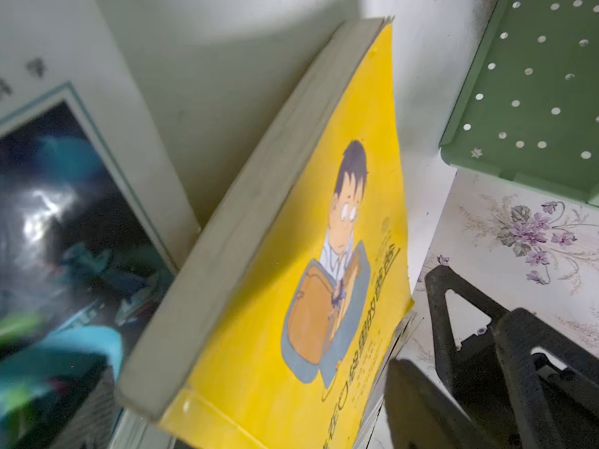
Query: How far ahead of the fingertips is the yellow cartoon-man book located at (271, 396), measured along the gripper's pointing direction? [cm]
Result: 0.6
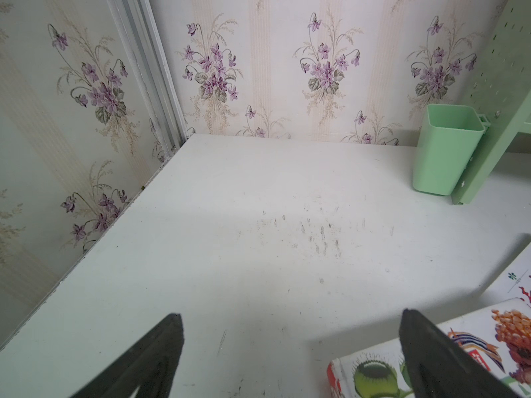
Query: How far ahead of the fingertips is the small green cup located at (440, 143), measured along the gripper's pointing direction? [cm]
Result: 22.5
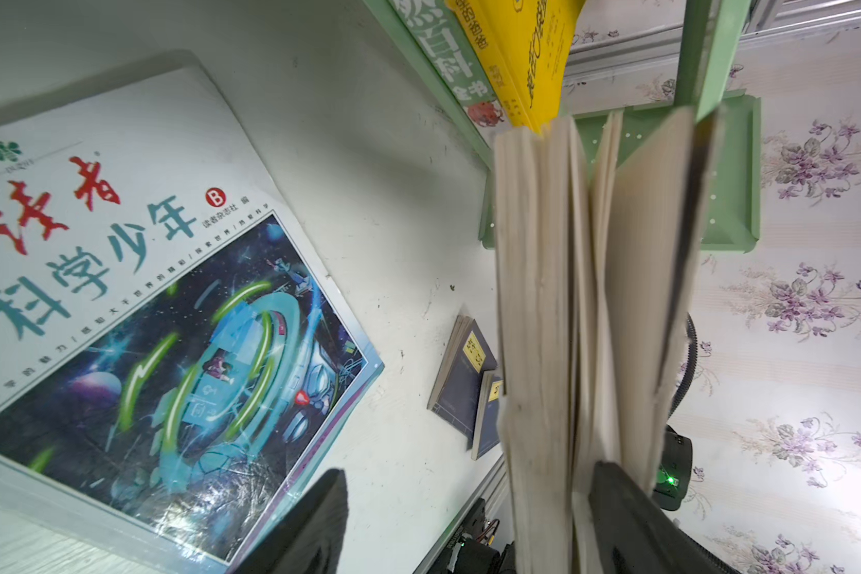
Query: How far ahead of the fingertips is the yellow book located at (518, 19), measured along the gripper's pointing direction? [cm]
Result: 18.5
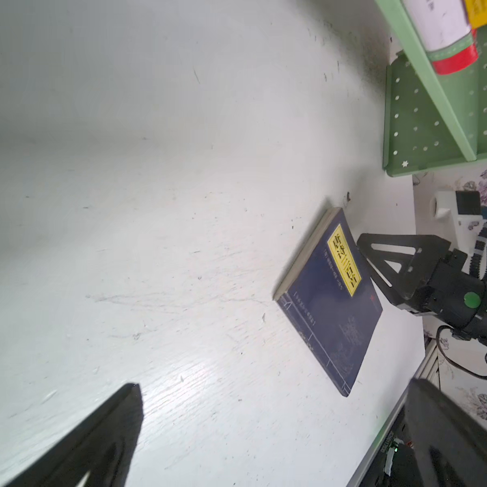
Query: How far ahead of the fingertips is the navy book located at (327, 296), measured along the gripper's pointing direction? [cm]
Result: 18.5
